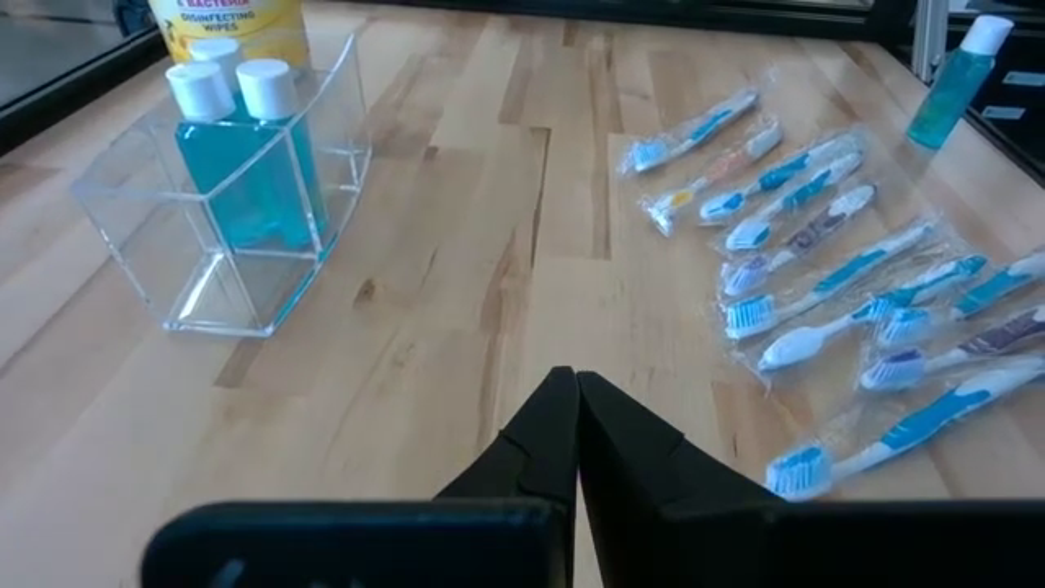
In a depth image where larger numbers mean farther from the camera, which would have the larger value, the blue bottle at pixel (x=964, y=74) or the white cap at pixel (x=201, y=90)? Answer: The blue bottle
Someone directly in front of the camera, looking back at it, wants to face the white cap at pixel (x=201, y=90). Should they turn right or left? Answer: Right
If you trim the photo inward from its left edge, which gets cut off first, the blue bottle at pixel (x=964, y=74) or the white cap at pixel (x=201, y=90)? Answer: The white cap
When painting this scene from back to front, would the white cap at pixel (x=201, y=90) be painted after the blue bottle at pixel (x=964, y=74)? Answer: Yes
